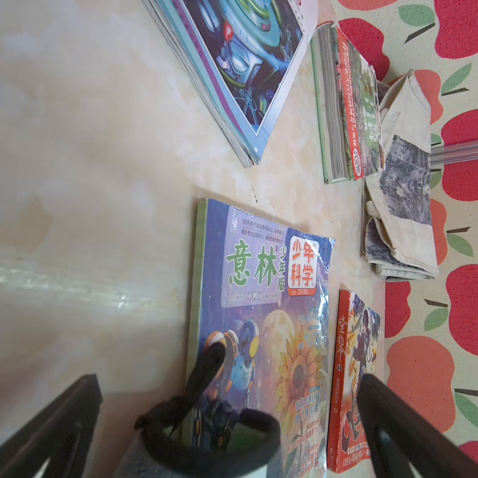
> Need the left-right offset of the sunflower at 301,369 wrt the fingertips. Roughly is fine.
right 7 centimeters
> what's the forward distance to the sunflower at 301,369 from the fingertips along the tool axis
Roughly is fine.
approx. 11 centimeters
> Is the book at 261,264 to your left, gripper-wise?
no
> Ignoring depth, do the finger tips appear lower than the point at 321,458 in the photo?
no
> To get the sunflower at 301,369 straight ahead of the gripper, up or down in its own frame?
down
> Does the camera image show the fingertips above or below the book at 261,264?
below
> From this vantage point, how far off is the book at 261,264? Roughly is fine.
approx. 21 centimeters
